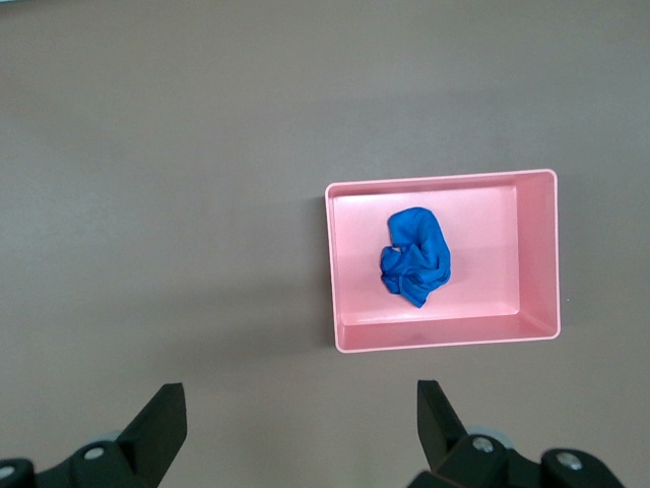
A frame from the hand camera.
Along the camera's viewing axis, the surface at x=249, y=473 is 68.2 centimetres out.
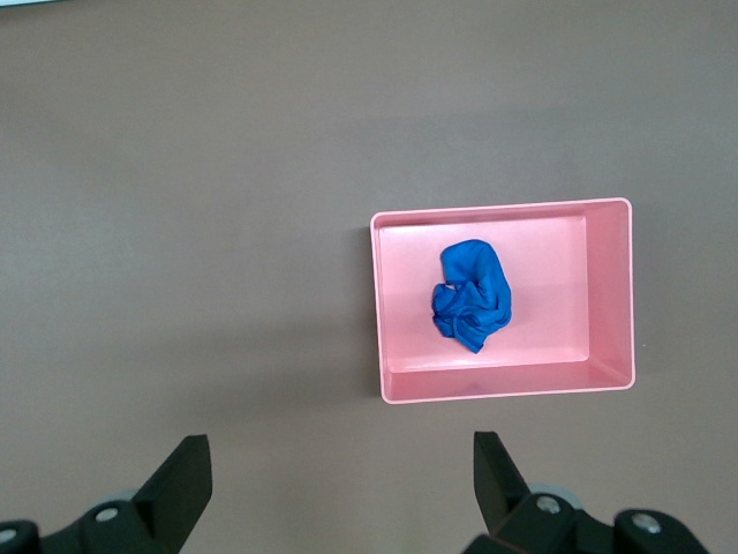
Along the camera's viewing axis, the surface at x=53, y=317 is 66.3 centimetres out.
